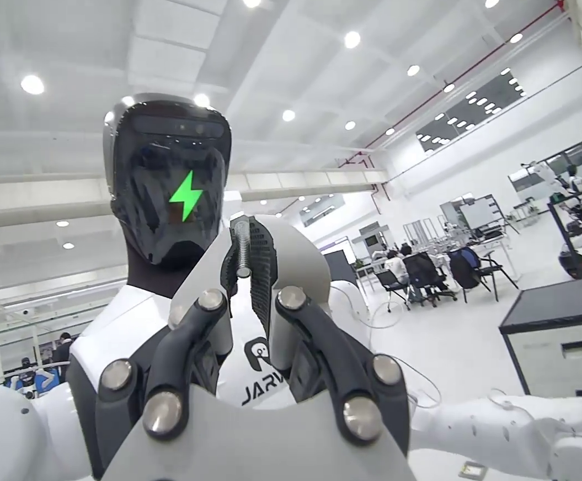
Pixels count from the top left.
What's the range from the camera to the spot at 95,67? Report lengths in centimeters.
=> 264.4 cm.
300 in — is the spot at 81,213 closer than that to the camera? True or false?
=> True.
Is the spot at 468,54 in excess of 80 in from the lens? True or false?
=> True.
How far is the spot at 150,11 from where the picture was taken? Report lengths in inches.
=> 93.4 in.
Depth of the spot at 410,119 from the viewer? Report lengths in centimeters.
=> 636.5 cm.
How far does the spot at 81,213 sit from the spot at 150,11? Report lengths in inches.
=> 119.3 in.
